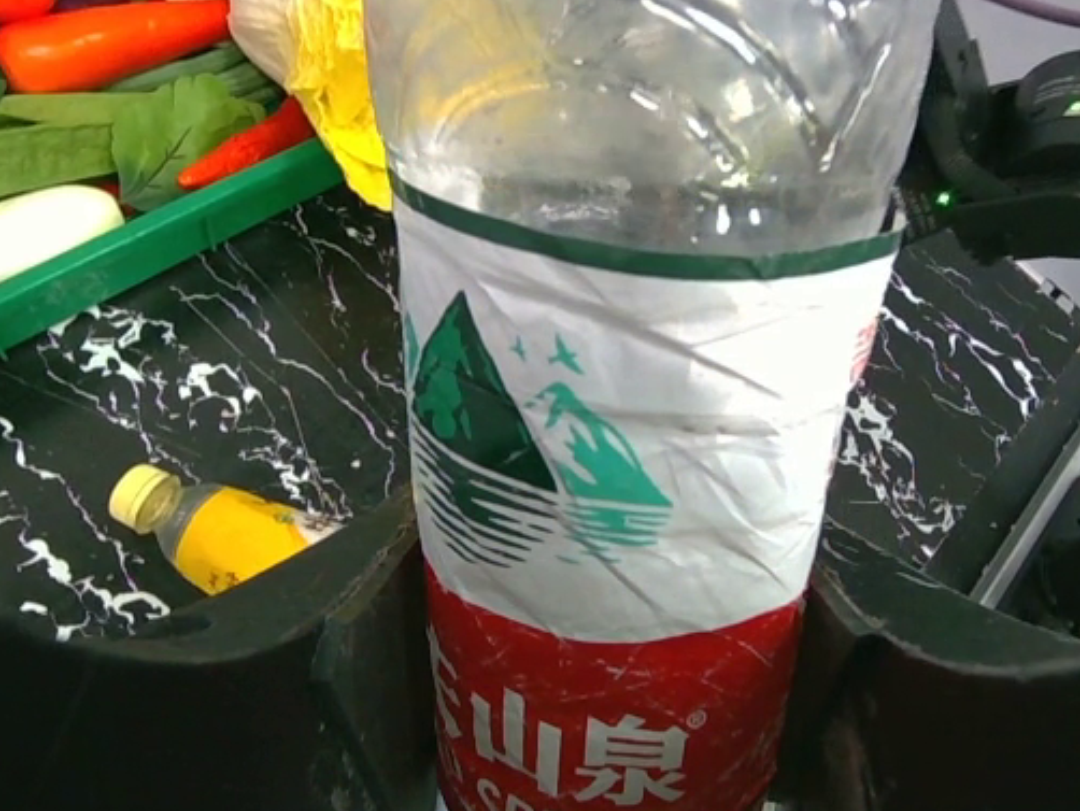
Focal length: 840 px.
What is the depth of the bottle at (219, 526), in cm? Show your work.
True size ≈ 4.7 cm
Endpoints: (200, 585), (232, 489)
Size in the image = √((232 − 200)² + (585 − 489)²) = 101 px
Distance = focal length × true size ÷ size in the image = 840 × 4.7 ÷ 101 = 39.1 cm
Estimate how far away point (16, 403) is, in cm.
44.3
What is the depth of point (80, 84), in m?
0.48
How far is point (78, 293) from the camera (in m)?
0.46
